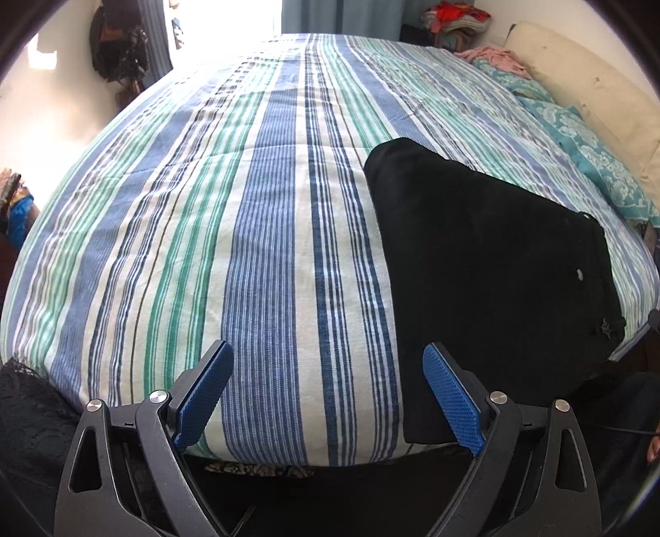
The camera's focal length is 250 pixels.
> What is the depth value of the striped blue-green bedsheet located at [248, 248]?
Its depth is about 20.4 centimeters.
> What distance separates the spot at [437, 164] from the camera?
That's 20.2 centimeters.
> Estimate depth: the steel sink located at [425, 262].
There isn't a steel sink in this view.
